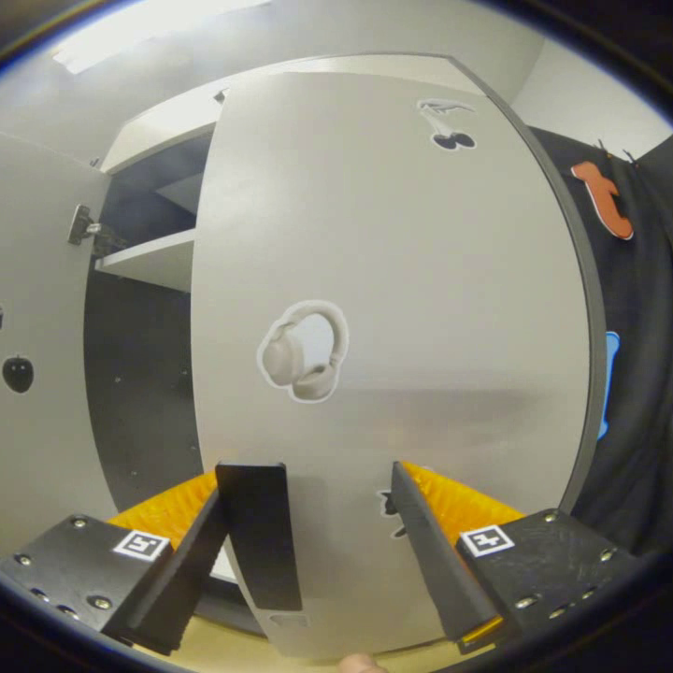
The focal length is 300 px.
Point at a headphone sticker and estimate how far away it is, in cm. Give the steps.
Location: (302, 377)
Edge pixels: (264, 337), (343, 360)
Span in the image = √((343 − 264)² + (360 − 337)²) = 82 px
True span ≈ 4.3 cm
Depth = focal length × true span ÷ span in the image = 300 × 4.3 ÷ 82 = 15.7 cm
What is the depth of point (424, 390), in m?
0.142
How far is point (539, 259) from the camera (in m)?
0.135
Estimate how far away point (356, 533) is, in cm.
14.1
